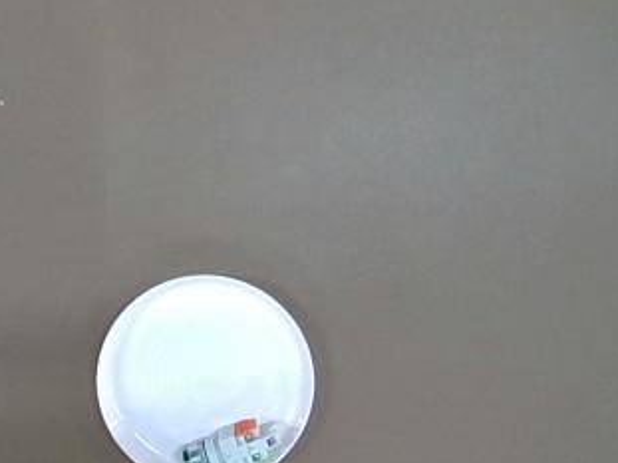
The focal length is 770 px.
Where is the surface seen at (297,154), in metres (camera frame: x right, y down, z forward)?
(-0.012, -0.064, 0.656)

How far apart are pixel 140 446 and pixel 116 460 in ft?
0.100

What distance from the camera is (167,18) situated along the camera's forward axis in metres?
0.646

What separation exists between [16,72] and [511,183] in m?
0.423

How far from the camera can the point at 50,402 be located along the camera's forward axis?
641mm

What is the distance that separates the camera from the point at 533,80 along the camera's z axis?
0.670 m

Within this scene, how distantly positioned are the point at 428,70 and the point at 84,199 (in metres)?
0.305

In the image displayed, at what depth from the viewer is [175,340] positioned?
0.646 m

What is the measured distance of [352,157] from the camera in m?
0.659

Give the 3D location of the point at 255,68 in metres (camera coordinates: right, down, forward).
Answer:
(-0.046, -0.133, 0.652)

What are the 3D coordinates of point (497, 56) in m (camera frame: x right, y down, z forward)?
(0.152, -0.141, 0.668)

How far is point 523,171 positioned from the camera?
2.201 ft

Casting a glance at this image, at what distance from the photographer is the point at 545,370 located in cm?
67.5

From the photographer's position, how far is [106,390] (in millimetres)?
629

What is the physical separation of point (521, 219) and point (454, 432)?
0.622ft

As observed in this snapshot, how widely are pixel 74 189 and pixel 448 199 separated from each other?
0.314 meters

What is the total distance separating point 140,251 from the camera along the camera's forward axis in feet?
2.122

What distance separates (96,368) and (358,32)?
14.08 inches
